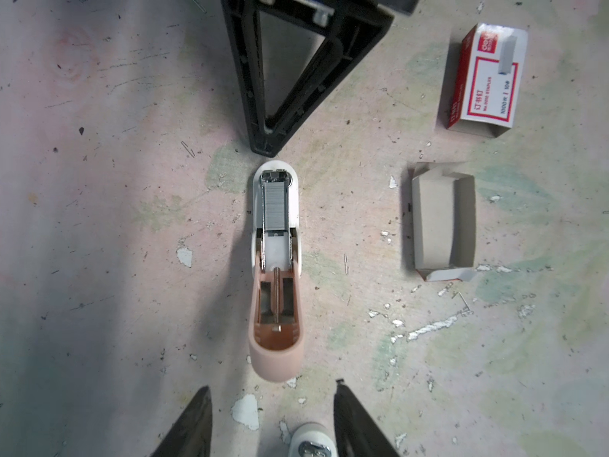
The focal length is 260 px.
### For alignment with the red-and-white box located at column 495, row 45, would you move the gripper left or right?
Right

### In image space from the wrist cam, does the gripper go up or down toward the red-and-white box located at column 495, row 45?
Up

### What forward advance puts the fingertips level with the red-and-white box located at column 495, row 45?
5 inches

